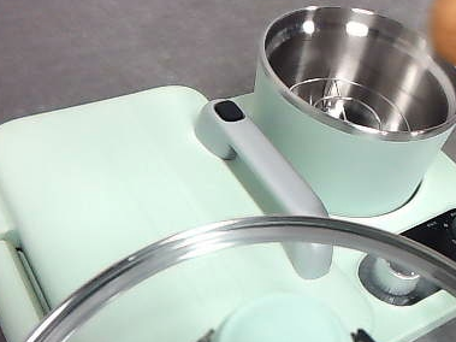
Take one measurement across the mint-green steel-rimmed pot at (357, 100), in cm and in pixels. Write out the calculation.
Real size ~ 14.6 cm
Edge pixels: (259, 53), (433, 159)
Size in pixels = sqrt((433 - 259)**2 + (159 - 53)**2) = 204 px
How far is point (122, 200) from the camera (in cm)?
35.0
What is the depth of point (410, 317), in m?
0.357
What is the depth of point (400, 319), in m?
0.354
